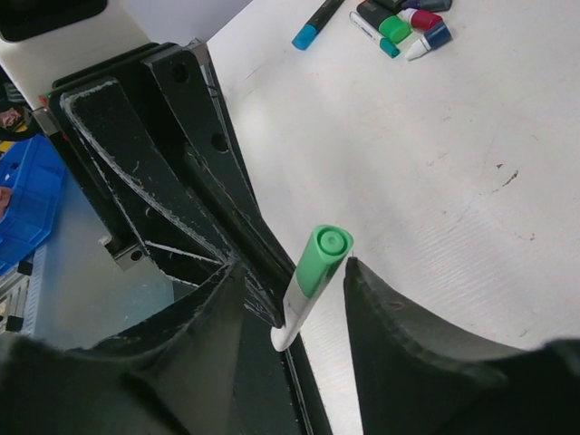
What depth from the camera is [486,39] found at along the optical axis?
0.40 meters

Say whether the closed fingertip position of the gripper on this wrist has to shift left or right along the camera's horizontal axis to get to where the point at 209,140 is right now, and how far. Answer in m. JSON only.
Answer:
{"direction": "left", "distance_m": 0.037}

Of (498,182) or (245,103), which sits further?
(245,103)

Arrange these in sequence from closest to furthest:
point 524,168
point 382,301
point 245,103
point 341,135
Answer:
point 382,301, point 524,168, point 341,135, point 245,103

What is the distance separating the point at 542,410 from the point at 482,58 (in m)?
0.43

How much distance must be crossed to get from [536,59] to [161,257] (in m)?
0.37

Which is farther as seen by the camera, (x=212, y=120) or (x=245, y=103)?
(x=245, y=103)

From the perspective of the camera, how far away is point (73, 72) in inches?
6.40

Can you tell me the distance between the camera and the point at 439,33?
1.364 feet

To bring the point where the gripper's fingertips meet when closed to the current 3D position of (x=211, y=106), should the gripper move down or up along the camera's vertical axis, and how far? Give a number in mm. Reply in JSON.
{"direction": "up", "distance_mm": 68}

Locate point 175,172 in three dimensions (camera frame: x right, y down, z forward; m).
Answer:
(-0.050, -0.020, 0.172)

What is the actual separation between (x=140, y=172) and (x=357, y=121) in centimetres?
33.8

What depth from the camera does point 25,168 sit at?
0.82 m

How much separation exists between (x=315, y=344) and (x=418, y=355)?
31.4 cm

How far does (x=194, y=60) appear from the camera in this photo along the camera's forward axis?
16.8 centimetres

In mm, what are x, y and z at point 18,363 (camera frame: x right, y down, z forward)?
(-23, 13, 34)

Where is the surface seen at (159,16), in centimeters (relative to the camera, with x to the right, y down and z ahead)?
(-25.9, -40.0, 78.2)

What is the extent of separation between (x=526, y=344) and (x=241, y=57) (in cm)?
59.9

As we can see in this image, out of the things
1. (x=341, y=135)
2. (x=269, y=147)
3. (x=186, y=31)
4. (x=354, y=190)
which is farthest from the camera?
(x=186, y=31)

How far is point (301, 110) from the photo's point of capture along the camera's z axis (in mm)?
520

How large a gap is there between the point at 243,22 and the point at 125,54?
0.63 meters

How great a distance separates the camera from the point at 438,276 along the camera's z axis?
0.32 metres

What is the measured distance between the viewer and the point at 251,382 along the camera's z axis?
0.38 metres

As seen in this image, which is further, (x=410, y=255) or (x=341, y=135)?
(x=341, y=135)

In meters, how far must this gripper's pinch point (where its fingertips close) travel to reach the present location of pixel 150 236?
0.08

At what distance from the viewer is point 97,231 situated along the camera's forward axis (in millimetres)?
693

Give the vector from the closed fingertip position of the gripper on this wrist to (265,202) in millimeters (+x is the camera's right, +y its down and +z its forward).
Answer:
(-32, -37, 333)
